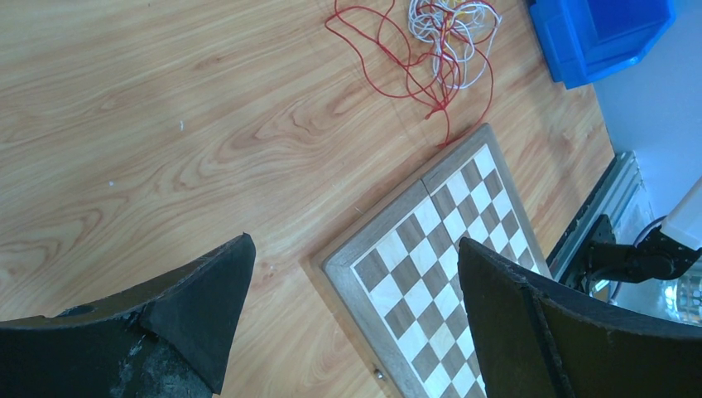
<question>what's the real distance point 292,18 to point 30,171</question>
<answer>They're about 23.5cm apart.</answer>
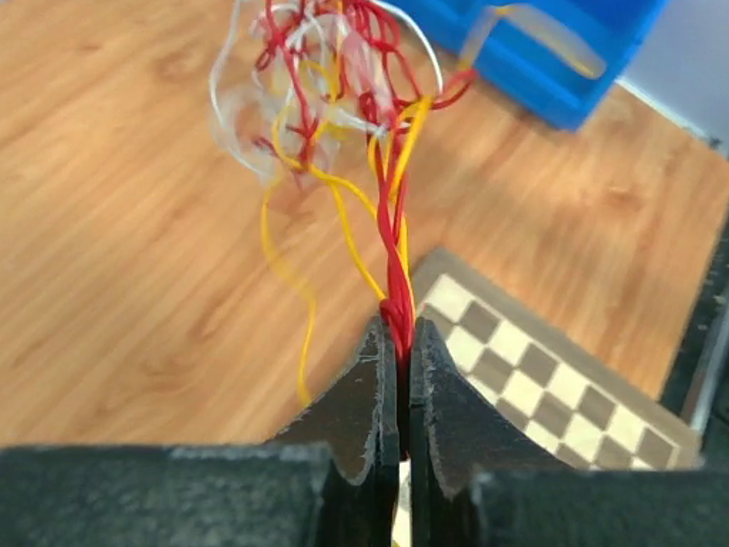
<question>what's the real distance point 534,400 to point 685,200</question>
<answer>They're about 34.0cm apart.</answer>
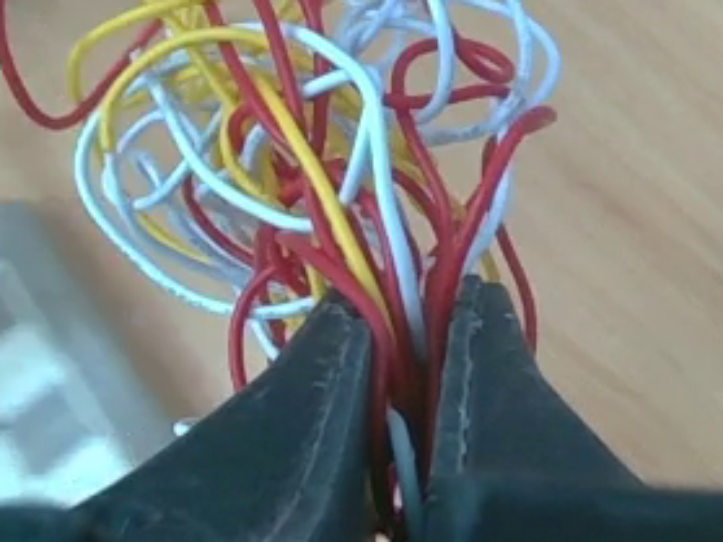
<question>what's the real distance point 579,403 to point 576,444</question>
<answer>They're about 33.9cm apart.</answer>
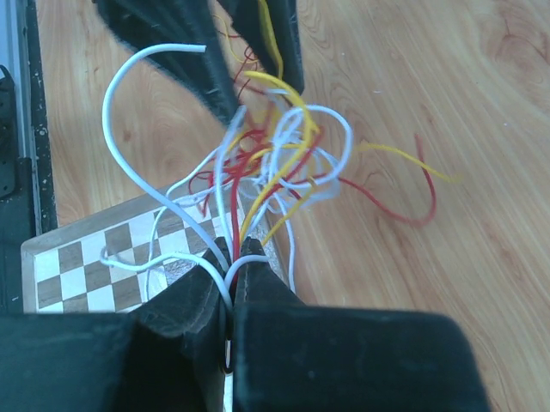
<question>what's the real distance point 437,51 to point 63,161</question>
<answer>They're about 47.0cm apart.</answer>
